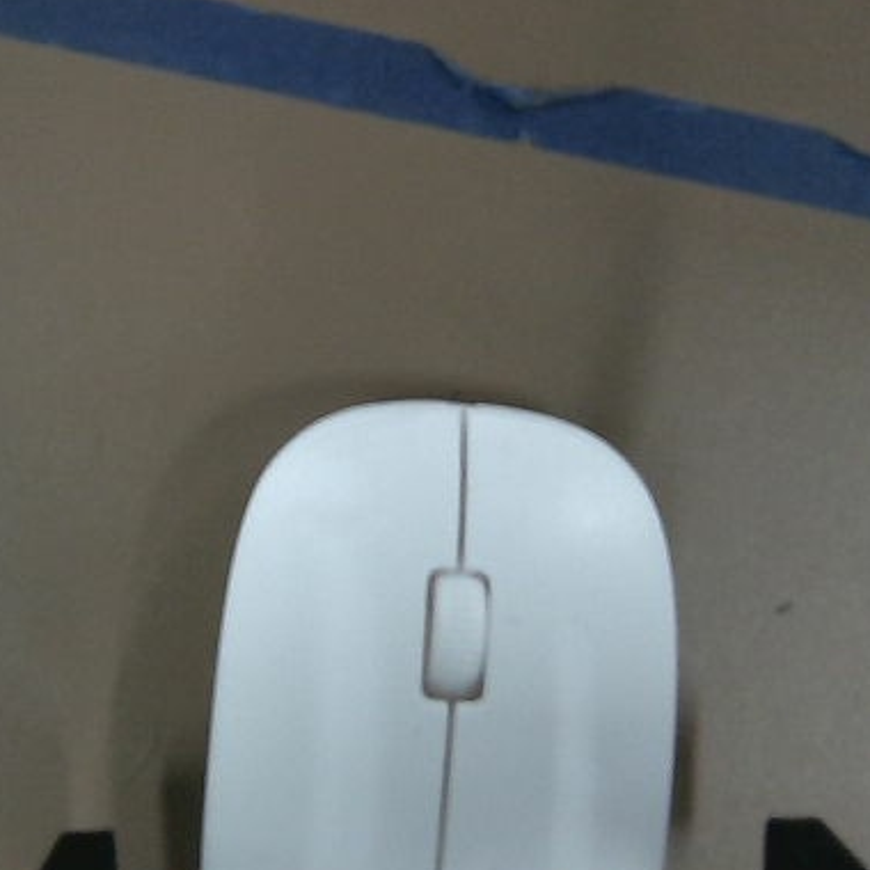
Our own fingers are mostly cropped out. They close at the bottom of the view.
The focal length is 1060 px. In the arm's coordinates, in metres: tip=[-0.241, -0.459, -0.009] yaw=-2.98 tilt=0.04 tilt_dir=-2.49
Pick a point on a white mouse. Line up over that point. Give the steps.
White mouse: at (445, 694)
Spot straight below the gripper: (433, 848)
Gap right in the image ~ -0.001 m
Gap up in the image ~ 0.031 m
Image right, in the arm's axes = (cos(yaw), sin(yaw)) = (cos(-2.98), sin(-2.98)) = (-0.987, -0.161)
Image up, in the arm's axes = (-sin(yaw), cos(yaw)) = (0.161, -0.987)
Move = gap right * image right + gap up * image up = -0.001 * (-0.987, -0.161) + 0.031 * (0.161, -0.987) = (0.006, -0.030) m
New position = tip + move = (-0.241, -0.459) + (0.006, -0.030) = (-0.235, -0.489) m
Distance to move = sqrt(0.006**2 + (-0.030)**2) = 0.031 m
Lined up already (within 0.02 m)? 0.031 >= 0.02, so no
